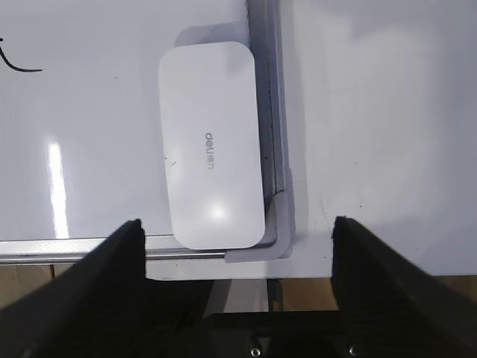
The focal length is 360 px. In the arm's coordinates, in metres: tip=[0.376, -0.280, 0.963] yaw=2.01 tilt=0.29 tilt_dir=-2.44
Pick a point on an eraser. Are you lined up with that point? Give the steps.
Eraser: at (210, 175)
Going straight down, the gripper lands at: (246, 182)
Offset right in the image ≈ -0.022 m
Offset up in the image ≈ 0.004 m
Image right, in the arm's axes = (cos(yaw), sin(yaw)) = (cos(2.01), sin(2.01)) = (-0.425, 0.905)
Image up, in the arm's axes = (-sin(yaw), cos(yaw)) = (-0.905, -0.425)
Move = offset right × image right + offset up × image up = -0.022 × (-0.425, 0.905) + 0.004 × (-0.905, -0.425) = (0.006, -0.022) m
Target = tip + move = (0.376, -0.280) + (0.006, -0.022) = (0.382, -0.302) m
Distance to move = √(0.006² + (-0.022)²) = 0.023 m
Lined up (within 0.02 m)? 0.023 ≥ 0.02, so no
